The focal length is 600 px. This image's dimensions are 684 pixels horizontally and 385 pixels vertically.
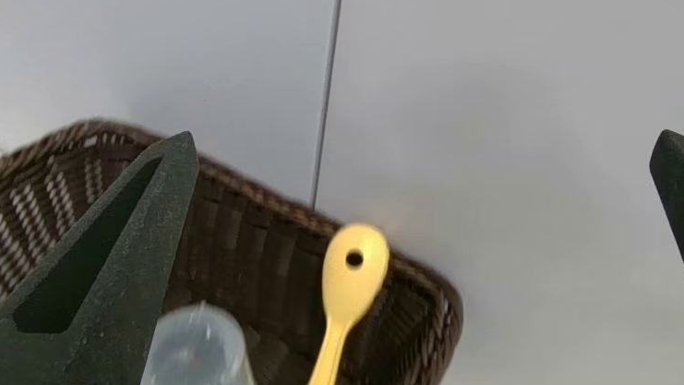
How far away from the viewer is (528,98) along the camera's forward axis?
10.59 inches

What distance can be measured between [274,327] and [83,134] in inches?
7.20

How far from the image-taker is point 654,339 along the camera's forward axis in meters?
0.293

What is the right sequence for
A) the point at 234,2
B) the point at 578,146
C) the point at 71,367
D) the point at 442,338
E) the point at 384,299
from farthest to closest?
1. the point at 384,299
2. the point at 234,2
3. the point at 442,338
4. the point at 578,146
5. the point at 71,367

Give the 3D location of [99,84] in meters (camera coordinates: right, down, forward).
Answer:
(-0.174, -0.078, 0.435)

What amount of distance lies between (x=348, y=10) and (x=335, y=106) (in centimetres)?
5.5

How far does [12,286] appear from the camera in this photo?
0.393m

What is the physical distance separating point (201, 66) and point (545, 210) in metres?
0.220

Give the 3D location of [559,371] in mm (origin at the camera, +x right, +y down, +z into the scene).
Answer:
(124, 101, 335)

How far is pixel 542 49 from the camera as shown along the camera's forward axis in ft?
0.836

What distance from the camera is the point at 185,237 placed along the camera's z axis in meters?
0.427

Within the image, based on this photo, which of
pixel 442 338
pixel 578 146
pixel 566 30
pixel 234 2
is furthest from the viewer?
pixel 234 2

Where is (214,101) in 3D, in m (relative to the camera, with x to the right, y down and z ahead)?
(-0.079, -0.058, 0.379)

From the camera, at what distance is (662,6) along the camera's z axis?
0.223 metres

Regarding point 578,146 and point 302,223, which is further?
point 302,223

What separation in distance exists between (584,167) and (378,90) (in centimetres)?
10.9

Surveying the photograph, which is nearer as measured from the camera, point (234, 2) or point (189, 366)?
point (189, 366)

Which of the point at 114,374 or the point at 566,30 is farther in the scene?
the point at 566,30

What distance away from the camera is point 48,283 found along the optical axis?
8.2 cm

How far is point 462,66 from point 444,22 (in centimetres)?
2.2

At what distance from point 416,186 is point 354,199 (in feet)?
0.147

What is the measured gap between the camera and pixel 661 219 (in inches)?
10.32

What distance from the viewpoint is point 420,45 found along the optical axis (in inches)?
11.20
